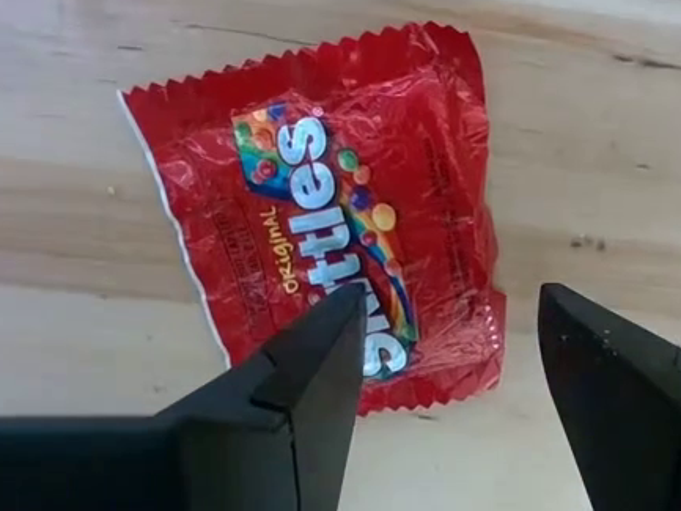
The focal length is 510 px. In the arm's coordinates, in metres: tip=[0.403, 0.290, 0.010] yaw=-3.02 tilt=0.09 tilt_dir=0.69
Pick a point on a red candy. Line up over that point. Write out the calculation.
Red candy: pixel (340, 197)
Where the gripper would land: (465, 313)
Error right in the picture ≈ -0.026 m
Error up in the picture ≈ 0.026 m
Picture right, in the arm's axes = (cos(yaw), sin(yaw)) = (cos(-3.02), sin(-3.02)) = (-0.993, -0.121)
Picture up, in the arm's axes = (-sin(yaw), cos(yaw)) = (0.121, -0.993)
Move = error right × picture right + error up × picture up = -0.026 × (-0.993, -0.121) + 0.026 × (0.121, -0.993) = (0.029, -0.023) m
New position = tip + move = (0.403, 0.290) + (0.029, -0.023) = (0.432, 0.267) m
Length of the move = √(0.029² + (-0.023)²) = 0.037 m
Already lined up (within 0.02 m)? 0.037 ≥ 0.02, so no
